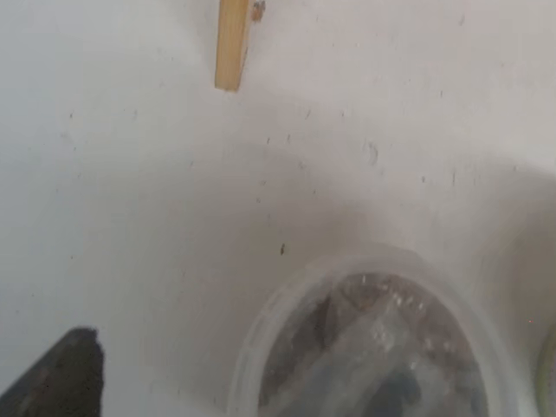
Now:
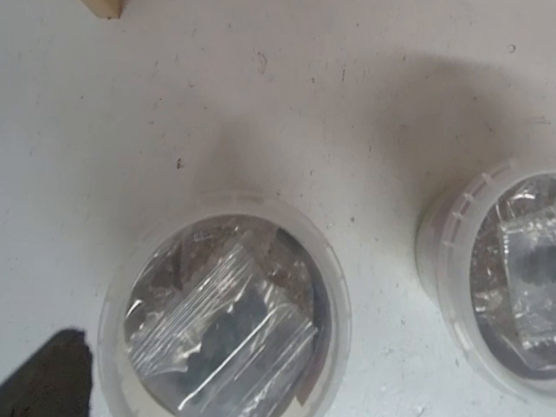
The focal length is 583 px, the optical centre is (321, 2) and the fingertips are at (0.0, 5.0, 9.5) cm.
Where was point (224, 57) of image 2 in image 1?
[335, 143]
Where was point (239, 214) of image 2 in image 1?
[388, 273]
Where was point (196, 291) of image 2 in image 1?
[343, 358]
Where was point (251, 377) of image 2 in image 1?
out of view
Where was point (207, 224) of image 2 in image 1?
[352, 281]
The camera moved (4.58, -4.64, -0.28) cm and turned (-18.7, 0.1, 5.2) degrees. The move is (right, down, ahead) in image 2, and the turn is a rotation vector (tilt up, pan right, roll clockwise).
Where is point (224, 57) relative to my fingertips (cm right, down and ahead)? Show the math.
Same point in image 1: (335, 143)
Lens distortion: small
Without the rotation = (335, 143) rotated by (18.7, -0.1, -5.2) degrees = (338, -52)
Disparity in x = 338 - 224 = 114 px
Pixels from centre = 338 - 321 = 17 px
Depth = (focal length × move right - pixels from centre × move ahead) / disparity = (583 × 4.58 - 17 × (-0.28)) / 114 = (2670.14 - (-4.76)) / 114 = 2674.9 / 114 = 23.5 cm
Right of the camera = (x - centre x) × depth / focal length = (224 - 321) × 23.5 / 583 = -3.9 cm
Down from the camera = (y - centre y) × depth / focal length = (57 - 2) × 23.5 / 583 = 2.2 cm
From the fingertips = (right, down, depth) - fingertips = (-3.9, 2.2, 23.5) - (0.0, 5.0, 9.5) = (-3.9, -2.8, 14.0) cm
Between the fingers? no
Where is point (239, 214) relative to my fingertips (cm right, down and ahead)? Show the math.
Same point in image 1: (388, 273)
Lens distortion: small
Without the rotation = (388, 273) rotated by (18.7, -0.1, -5.2) degrees = (395, 60)
Disparity in x = 395 - 239 = 156 px
Pixels from centre = 395 - 321 = 74 px
Depth = (focal length × move right - pixels from centre × move ahead) / disparity = (583 × 4.58 - 74 × (-0.28)) / 156 = (2670.14 - (-20.72)) / 156 = 2690.86 / 156 = 17.2 cm
Right of the camera ≈ -2.4 cm
Down from the camera ≈ 5.8 cm
From the fingertips = (right, down, depth) - fingertips = (-2.4, 5.8, 17.2) - (0.0, 5.0, 9.5) = (-2.4, 0.8, 7.7) cm
Between the fingers? no
